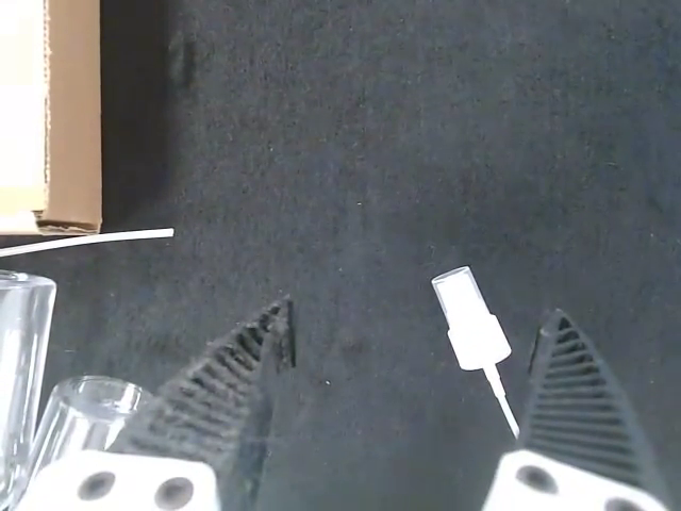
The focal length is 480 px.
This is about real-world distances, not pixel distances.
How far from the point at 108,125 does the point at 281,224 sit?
85 millimetres

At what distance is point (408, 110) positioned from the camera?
218 millimetres

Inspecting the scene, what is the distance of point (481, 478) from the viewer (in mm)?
225

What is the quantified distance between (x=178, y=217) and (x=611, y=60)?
0.689ft

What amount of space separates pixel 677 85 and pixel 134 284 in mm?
265

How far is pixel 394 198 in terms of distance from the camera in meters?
0.219

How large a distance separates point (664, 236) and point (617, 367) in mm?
66

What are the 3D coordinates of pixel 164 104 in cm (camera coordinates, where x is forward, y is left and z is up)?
(21.1, 7.4, 6.3)

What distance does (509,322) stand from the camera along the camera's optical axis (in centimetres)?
22.5

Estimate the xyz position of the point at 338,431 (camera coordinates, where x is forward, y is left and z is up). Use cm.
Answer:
(22.0, -0.2, -8.2)

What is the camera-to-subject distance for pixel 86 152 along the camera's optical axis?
0.199 meters

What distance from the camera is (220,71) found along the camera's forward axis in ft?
0.695

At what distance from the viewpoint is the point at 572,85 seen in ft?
0.732

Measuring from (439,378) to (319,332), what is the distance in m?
0.060

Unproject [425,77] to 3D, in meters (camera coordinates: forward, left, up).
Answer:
(0.218, -0.041, 0.078)

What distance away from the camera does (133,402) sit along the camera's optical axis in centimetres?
20.9

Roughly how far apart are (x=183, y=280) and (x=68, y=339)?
5.4 cm

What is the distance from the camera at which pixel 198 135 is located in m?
0.212
